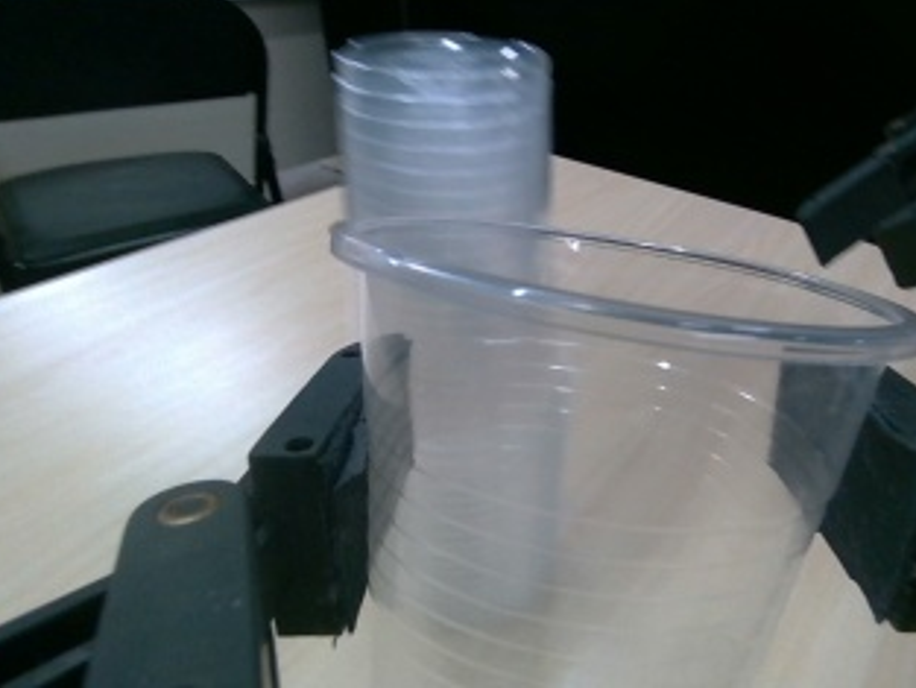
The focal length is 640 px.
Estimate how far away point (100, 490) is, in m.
0.270
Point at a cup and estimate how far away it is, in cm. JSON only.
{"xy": [621, 384], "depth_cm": 5.8}
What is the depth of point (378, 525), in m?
0.075
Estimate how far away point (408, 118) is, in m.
0.138
